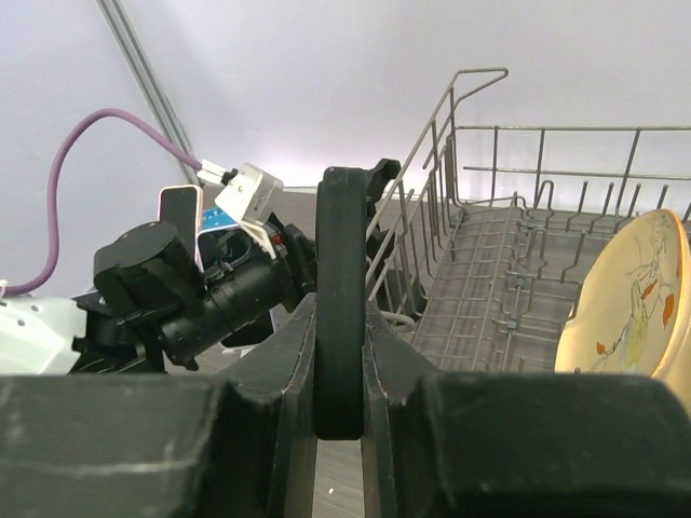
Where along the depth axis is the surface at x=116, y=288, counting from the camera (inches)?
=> 12.0 inches.
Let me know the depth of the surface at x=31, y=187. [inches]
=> 28.5 inches.
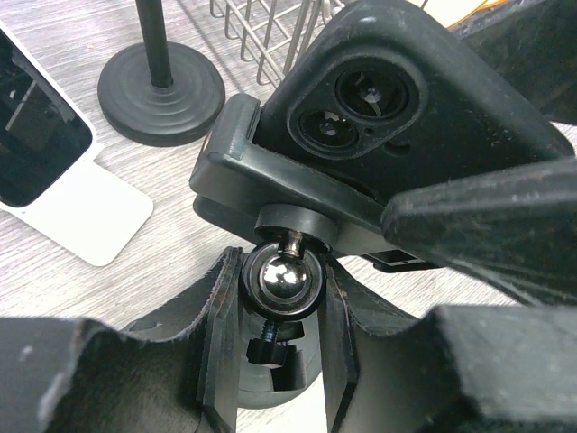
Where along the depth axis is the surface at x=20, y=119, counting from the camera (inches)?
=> 7.9 inches.
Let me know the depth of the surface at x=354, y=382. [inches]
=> 2.8 inches.
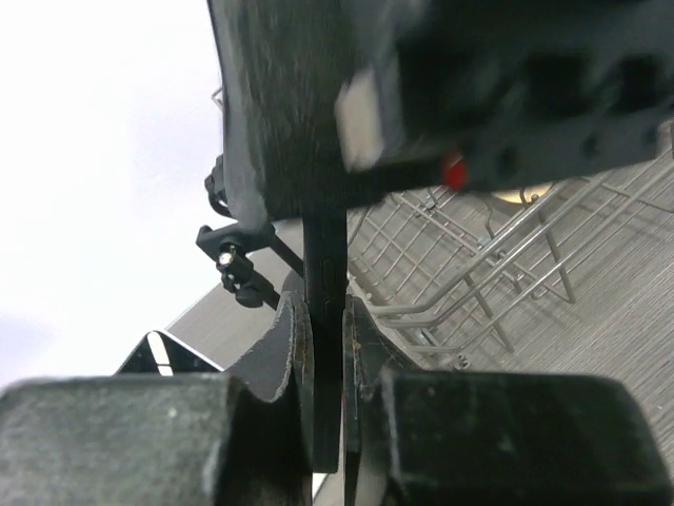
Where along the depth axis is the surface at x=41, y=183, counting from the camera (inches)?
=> 24.3 inches.
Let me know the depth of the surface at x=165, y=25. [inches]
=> 23.0 inches.
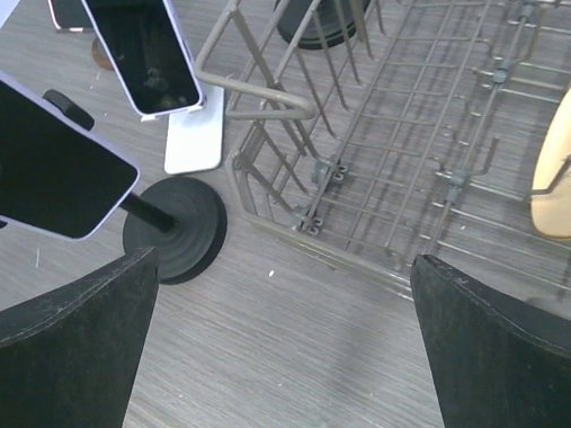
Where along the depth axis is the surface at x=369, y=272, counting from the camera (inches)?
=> 9.2 inches.
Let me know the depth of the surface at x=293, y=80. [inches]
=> 18.8 inches.
